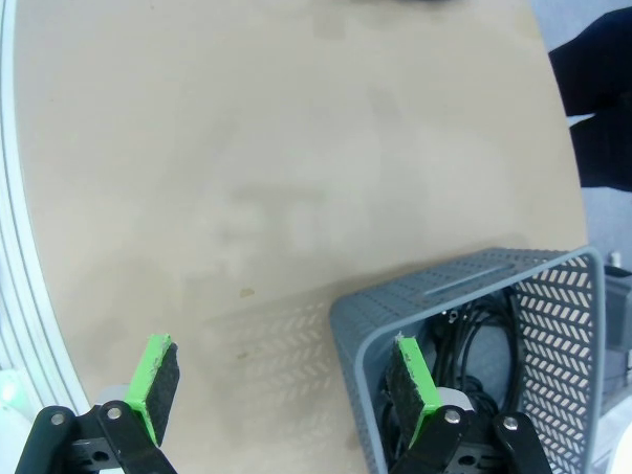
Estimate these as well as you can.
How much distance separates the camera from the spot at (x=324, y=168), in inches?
13.2 in
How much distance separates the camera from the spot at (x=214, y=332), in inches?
12.9 in
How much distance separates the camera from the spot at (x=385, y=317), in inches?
9.3 in
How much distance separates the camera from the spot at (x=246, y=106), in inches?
12.7 in
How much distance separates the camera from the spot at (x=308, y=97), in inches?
13.0 in
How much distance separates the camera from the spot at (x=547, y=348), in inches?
13.0 in
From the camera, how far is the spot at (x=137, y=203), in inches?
12.3 in
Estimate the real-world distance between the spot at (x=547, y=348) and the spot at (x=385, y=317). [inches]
8.9 in
